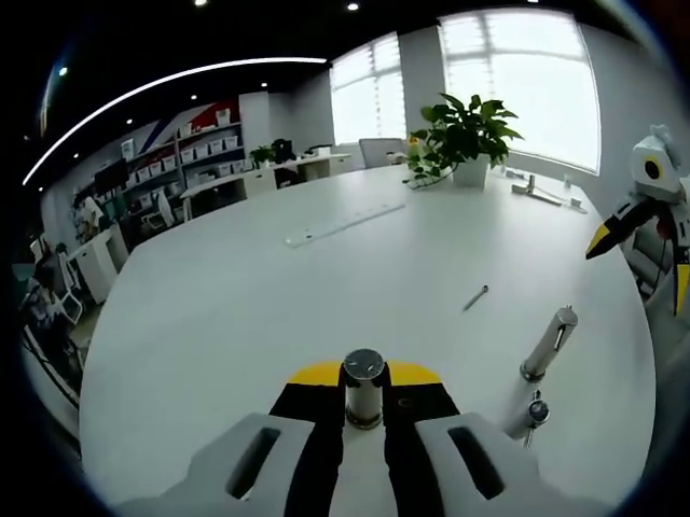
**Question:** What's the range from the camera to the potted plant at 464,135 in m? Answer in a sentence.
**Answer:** The depth is 0.64 m.

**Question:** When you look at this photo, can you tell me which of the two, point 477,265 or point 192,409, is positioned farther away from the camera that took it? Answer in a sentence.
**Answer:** It's point 477,265.

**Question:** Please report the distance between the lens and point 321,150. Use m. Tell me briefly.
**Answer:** Roughly 3.32 m.

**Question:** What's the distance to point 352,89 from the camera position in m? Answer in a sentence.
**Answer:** I'd estimate 2.98 m.

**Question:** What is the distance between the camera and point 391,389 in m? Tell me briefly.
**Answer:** Roughly 0.08 m.

